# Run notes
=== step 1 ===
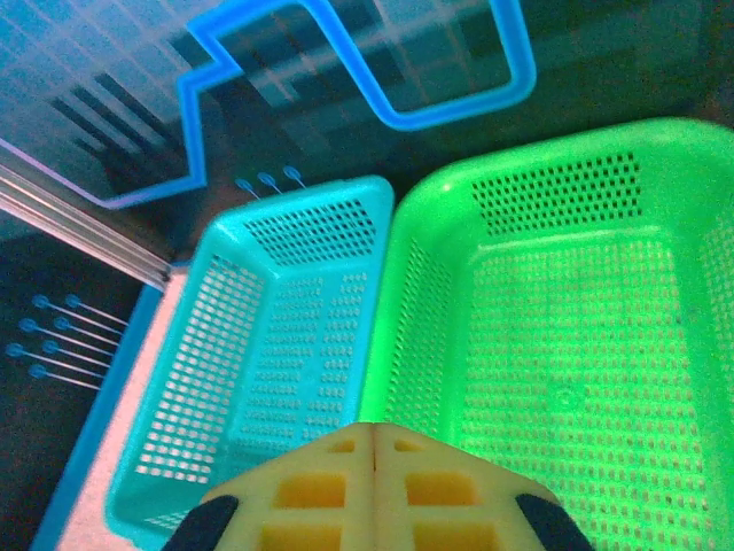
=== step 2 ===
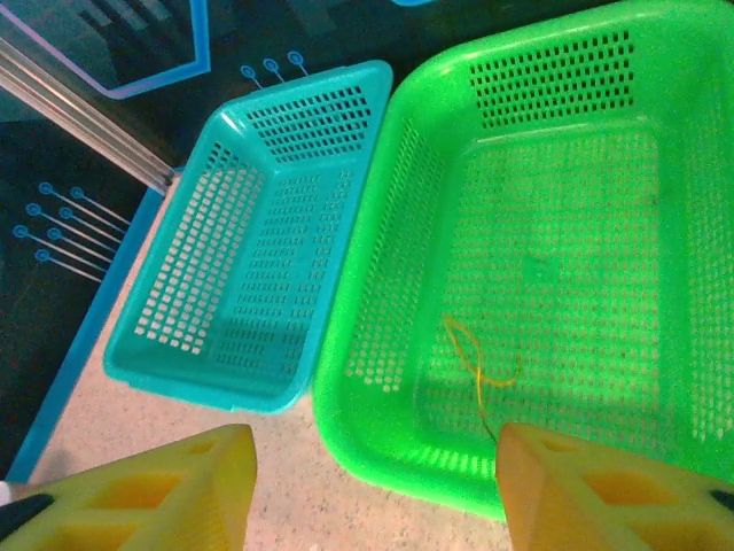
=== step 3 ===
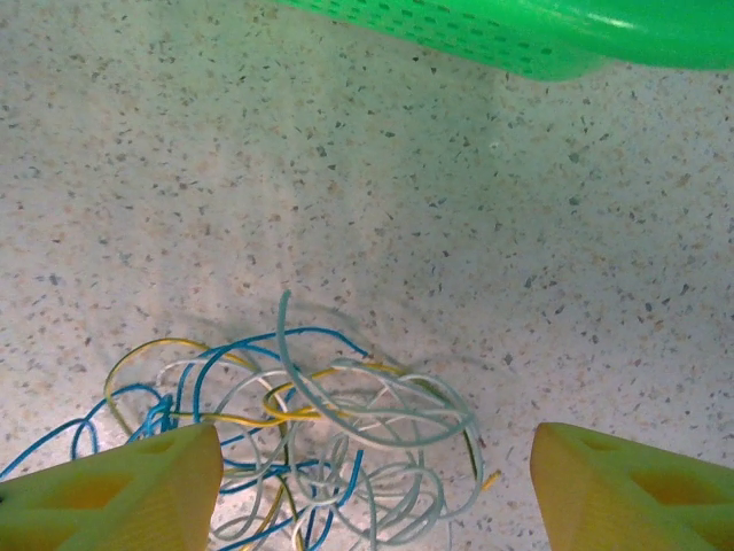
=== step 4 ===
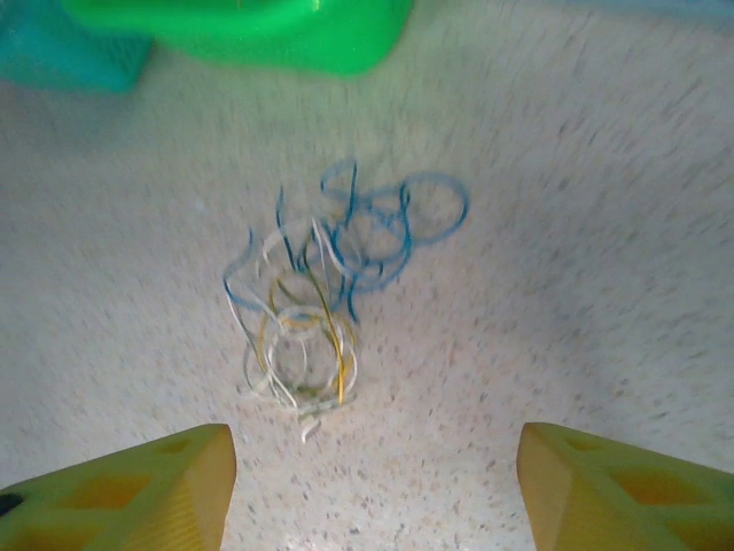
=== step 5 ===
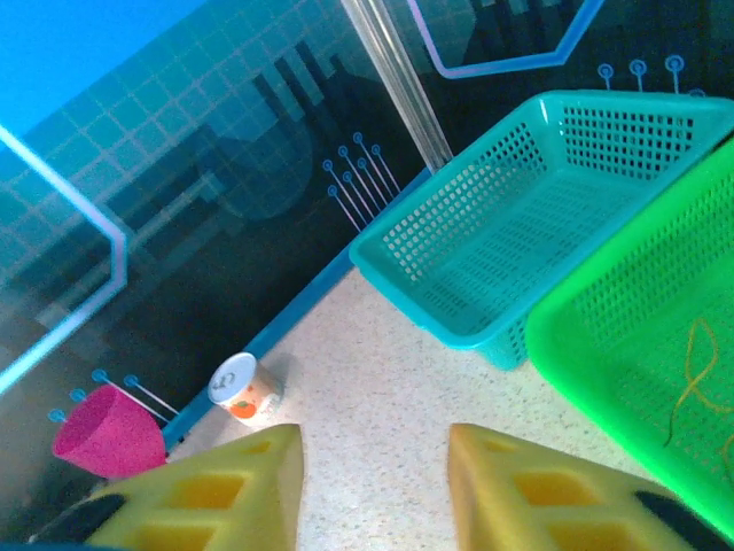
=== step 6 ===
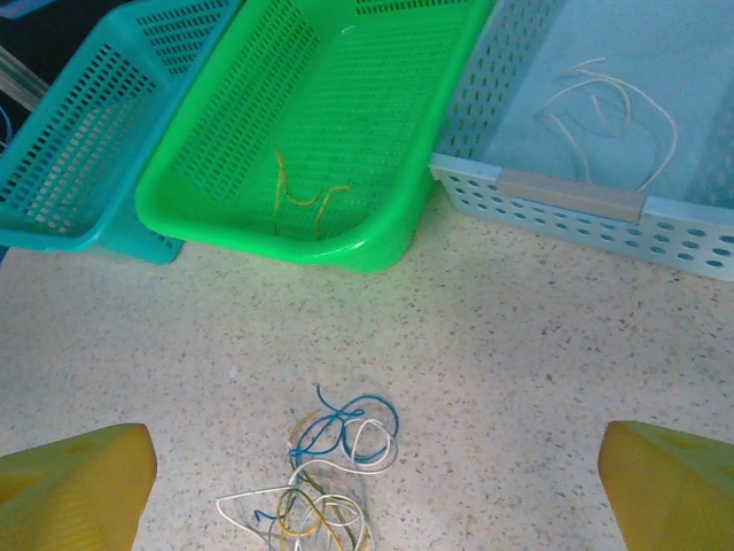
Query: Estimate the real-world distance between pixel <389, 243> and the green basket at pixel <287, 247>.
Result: 7.5 cm.
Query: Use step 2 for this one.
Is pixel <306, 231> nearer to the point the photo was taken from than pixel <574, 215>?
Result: No.
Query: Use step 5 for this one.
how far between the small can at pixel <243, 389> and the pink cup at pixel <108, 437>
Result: 15.0 cm.
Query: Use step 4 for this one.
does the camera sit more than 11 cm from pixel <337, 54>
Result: Yes.
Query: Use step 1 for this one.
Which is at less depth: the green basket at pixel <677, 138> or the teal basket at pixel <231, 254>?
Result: The green basket.
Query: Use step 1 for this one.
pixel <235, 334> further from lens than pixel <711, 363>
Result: Yes.
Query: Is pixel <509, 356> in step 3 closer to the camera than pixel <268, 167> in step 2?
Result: Yes.
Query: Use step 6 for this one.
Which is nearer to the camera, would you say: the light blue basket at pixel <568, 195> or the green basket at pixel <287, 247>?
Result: The light blue basket.
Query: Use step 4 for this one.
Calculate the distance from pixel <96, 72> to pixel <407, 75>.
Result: 27.3 cm.
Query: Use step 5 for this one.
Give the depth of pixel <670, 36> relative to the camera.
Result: 44.5 cm.
